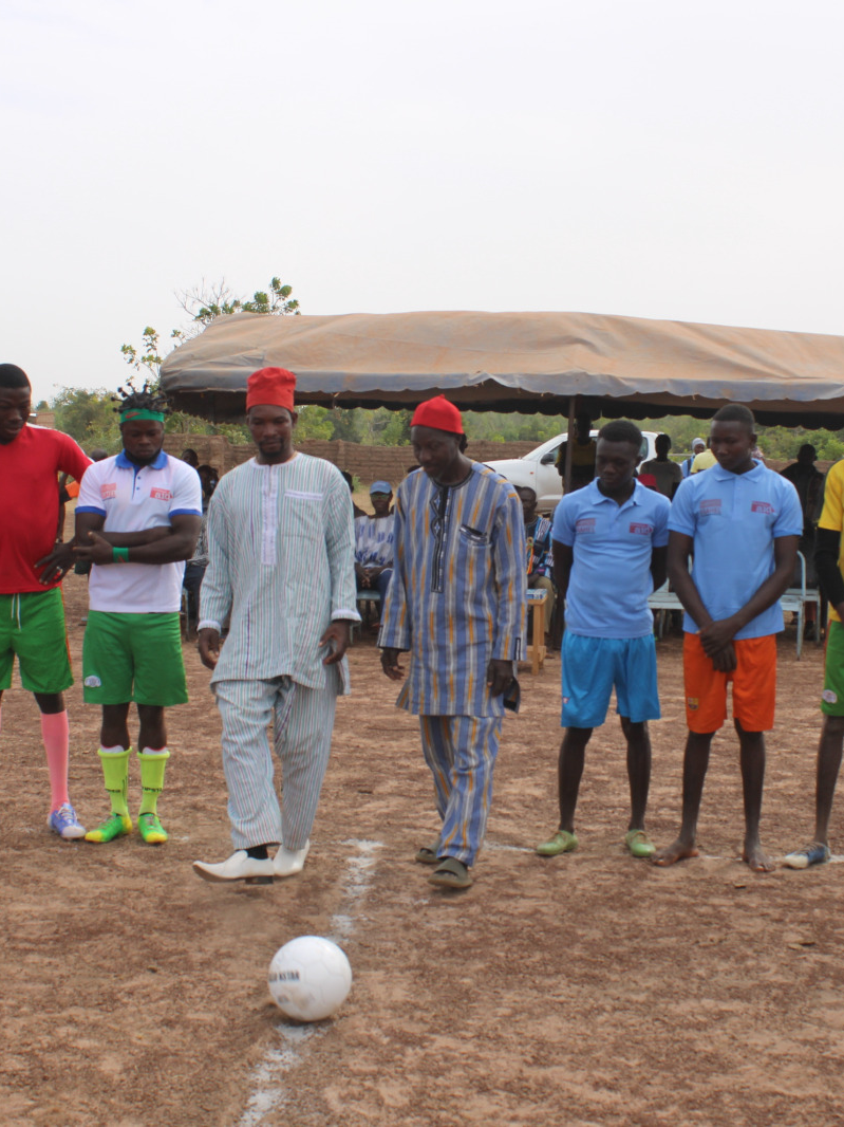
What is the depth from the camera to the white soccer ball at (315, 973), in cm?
388.9
